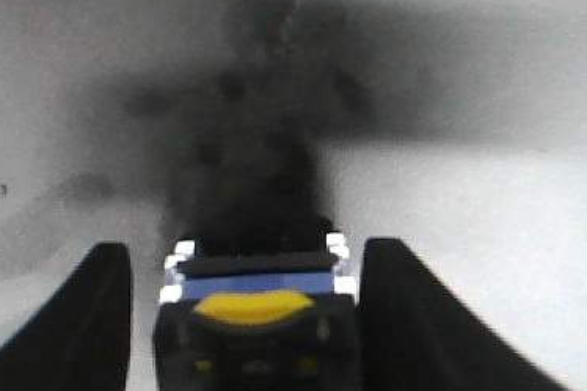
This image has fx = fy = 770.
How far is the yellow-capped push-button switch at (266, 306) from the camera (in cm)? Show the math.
Real span ≈ 1.5 cm
Endpoints: (195, 310), (313, 305)
Apparent span = √((313 - 195)² + (310 - 305)²) = 118 px
Distance = focal length × real span / apparent span = 770 × 1.5 / 118 = 9.8 cm
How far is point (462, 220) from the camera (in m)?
0.15
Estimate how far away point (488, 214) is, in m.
0.15
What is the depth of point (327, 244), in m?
0.14
